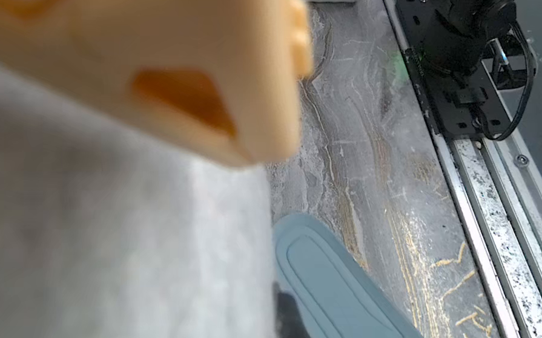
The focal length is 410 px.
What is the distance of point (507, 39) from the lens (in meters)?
0.42

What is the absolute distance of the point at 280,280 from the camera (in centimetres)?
37.0

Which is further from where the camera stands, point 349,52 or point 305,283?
point 349,52

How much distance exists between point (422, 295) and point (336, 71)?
235 mm

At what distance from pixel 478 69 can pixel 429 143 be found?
106 millimetres

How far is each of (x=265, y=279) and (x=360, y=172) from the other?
34.2 cm

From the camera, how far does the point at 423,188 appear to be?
40.7cm

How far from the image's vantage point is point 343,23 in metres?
0.50

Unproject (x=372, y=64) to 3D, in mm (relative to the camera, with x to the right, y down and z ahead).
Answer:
(121, -119, 472)

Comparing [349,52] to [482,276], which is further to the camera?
[349,52]

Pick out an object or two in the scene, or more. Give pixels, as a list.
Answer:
- pale peg [186,10]

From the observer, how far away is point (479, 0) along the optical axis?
1.159ft

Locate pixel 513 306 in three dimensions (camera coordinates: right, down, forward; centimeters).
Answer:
(20.2, 10.3, 36.7)

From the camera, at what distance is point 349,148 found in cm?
42.6

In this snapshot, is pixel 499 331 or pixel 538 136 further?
pixel 538 136

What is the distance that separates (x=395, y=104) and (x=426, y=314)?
0.20m

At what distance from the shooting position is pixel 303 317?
0.36 meters

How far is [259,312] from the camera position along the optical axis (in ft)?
0.26
